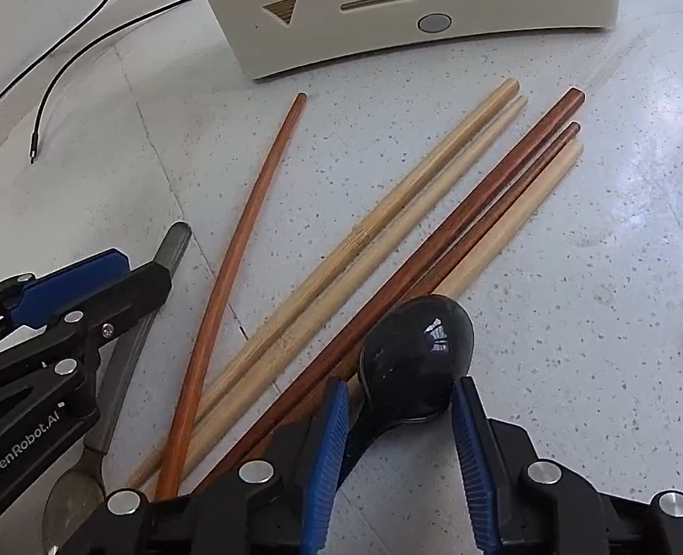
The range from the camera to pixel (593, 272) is 13.7 centimeters.
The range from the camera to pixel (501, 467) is 7.8 centimeters.
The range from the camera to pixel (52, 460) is 8.8 centimeters.
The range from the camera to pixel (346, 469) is 13.0 centimeters.
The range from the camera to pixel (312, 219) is 17.9 centimeters.
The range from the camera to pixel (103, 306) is 14.3 centimeters.
